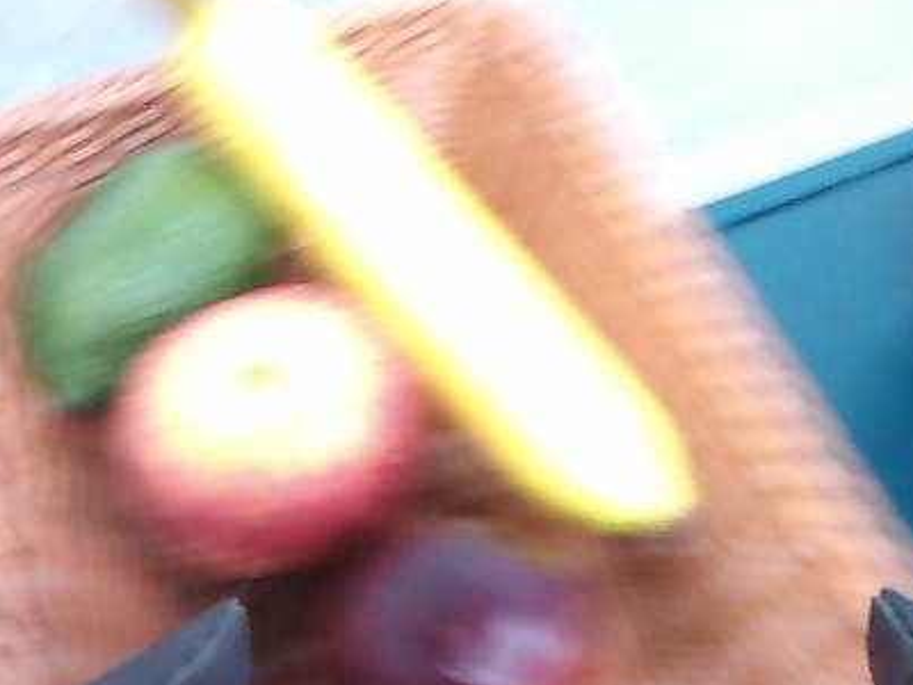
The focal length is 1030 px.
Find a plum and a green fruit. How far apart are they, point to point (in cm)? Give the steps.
Plum: pixel (464, 649), depth: about 22.1 cm
Green fruit: pixel (147, 263), depth: about 27.4 cm
Difference across the image: about 12.5 cm
Depth difference = 27.4 - 22.1 = 5.3 cm
Straight-line distance = sqrt(difference across the image^2 + depth difference^2) = sqrt(12.5^2 + 5.3^2) = 13.6 cm
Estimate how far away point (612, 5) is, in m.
0.415
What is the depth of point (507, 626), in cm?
22.4
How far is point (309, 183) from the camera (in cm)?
28.0
